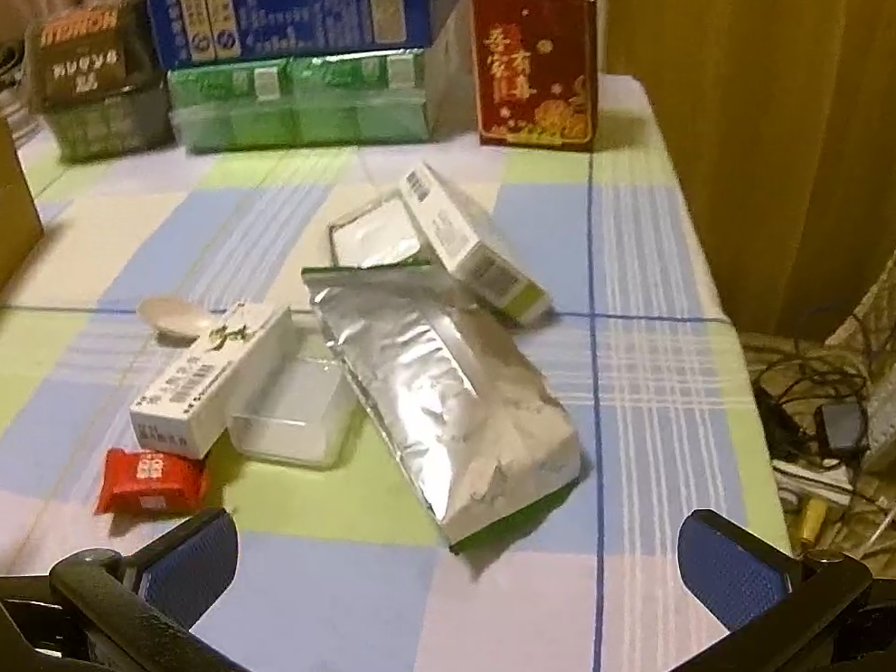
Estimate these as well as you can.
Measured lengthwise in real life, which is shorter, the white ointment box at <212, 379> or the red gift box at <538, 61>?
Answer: white ointment box
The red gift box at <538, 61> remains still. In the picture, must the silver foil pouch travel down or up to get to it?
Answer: up
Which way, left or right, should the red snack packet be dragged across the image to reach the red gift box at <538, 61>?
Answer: right
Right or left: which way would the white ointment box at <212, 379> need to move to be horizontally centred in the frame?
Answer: right
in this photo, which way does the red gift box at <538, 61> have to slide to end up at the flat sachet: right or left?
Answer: left
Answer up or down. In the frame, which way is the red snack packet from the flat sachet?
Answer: down
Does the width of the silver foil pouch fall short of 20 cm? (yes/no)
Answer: yes
